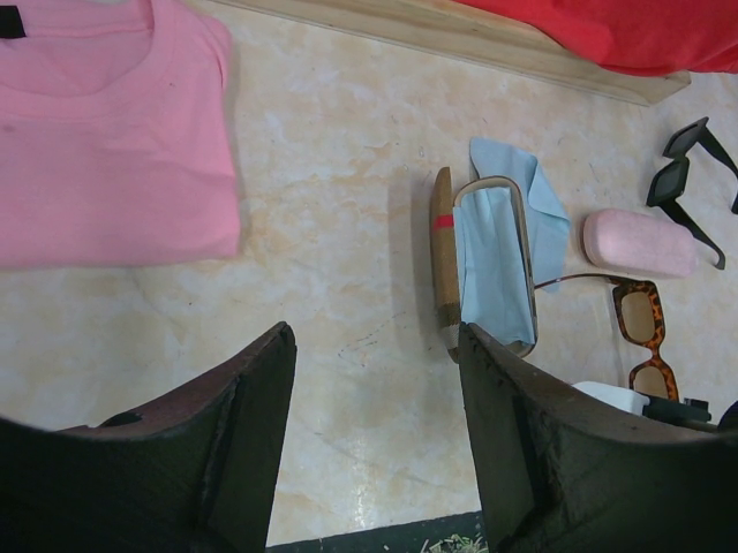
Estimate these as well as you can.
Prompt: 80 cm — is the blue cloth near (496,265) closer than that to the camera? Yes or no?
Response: yes

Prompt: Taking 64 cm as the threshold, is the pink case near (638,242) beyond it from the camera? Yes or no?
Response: no

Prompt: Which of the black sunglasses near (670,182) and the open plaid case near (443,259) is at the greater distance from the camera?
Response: the black sunglasses

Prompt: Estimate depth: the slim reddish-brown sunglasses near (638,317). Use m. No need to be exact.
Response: 0.46 m

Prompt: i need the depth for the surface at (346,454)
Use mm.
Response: 331 mm

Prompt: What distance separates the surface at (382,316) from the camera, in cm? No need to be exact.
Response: 36 cm

